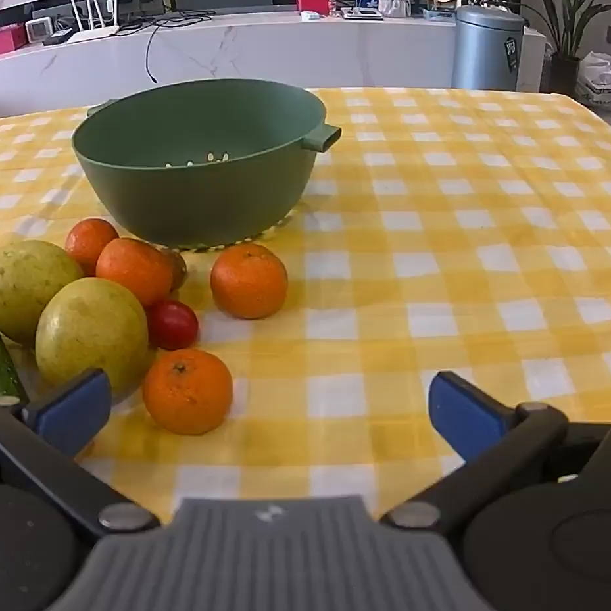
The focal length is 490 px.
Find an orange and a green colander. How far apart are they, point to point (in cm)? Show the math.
Orange: pixel (188, 389), depth: about 22.2 cm
Green colander: pixel (246, 171), depth: about 29.9 cm
Gap across the image: about 11.6 cm
Depth gap = 29.9 - 22.2 = 7.7 cm
Straight-line distance = sqrt(gap across the image^2 + depth gap^2) = sqrt(11.6^2 + 7.7^2) = 13.9 cm
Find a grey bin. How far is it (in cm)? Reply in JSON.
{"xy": [488, 44], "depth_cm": 142.3}
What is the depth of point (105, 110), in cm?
39.8
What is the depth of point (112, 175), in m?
0.30
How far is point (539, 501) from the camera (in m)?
0.06
